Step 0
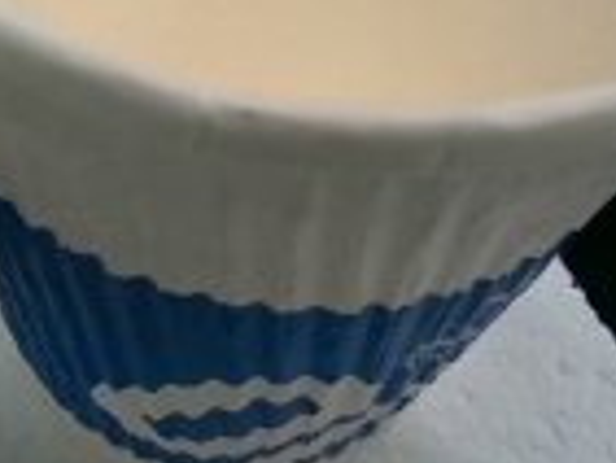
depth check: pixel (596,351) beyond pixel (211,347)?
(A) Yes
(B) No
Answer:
(A)
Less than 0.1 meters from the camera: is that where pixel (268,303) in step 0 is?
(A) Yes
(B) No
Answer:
(A)
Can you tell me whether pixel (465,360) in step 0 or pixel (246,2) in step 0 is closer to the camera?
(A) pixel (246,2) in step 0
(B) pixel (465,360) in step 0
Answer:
(A)
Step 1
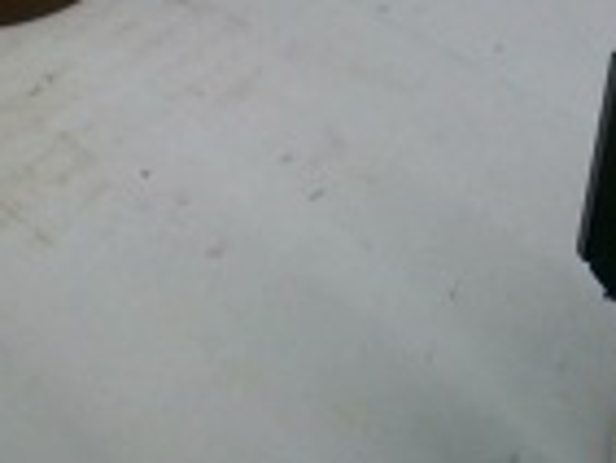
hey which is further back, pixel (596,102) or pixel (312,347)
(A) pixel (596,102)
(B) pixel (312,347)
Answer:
(A)
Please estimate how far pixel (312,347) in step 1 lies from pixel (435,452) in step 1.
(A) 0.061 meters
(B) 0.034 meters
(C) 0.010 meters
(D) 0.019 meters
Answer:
(B)
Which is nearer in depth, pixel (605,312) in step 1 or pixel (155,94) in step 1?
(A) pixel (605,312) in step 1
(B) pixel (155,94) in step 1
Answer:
(A)
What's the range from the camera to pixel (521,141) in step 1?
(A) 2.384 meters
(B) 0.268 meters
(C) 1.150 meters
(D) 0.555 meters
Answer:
(B)
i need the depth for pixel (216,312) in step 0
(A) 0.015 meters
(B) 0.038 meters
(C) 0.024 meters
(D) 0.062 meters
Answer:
(D)
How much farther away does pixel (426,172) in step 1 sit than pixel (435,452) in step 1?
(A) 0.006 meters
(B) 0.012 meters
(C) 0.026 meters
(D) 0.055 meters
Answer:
(D)
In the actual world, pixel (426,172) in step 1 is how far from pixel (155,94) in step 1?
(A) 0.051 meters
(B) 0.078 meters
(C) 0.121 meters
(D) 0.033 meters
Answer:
(B)
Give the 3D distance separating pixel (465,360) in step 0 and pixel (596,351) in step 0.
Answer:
0.020 meters
